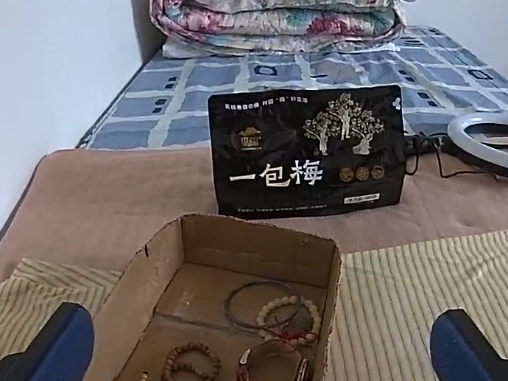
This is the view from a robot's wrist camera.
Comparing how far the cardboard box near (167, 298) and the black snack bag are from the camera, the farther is the black snack bag.
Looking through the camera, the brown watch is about thirty-seven centimetres away.
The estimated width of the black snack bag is fifteen centimetres.
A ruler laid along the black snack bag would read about twenty-three centimetres.
